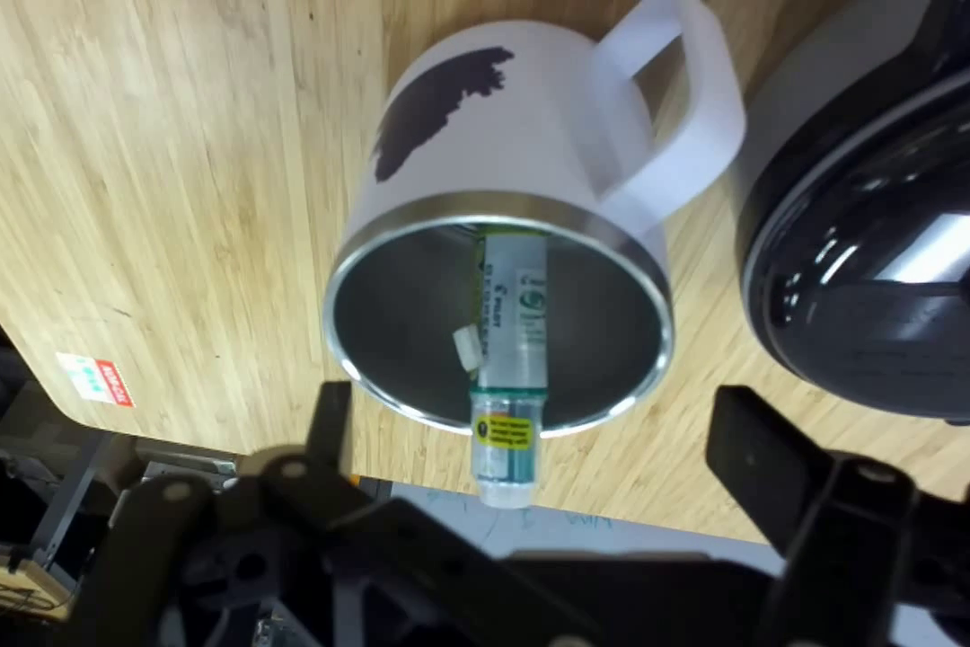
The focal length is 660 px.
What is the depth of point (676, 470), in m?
0.38
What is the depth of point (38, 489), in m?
2.08
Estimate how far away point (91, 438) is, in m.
1.82
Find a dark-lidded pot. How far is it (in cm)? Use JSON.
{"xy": [879, 261], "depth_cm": 16.6}
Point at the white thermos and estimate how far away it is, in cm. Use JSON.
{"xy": [530, 136], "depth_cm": 14.9}
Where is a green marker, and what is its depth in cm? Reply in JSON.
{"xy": [511, 350], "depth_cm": 17.9}
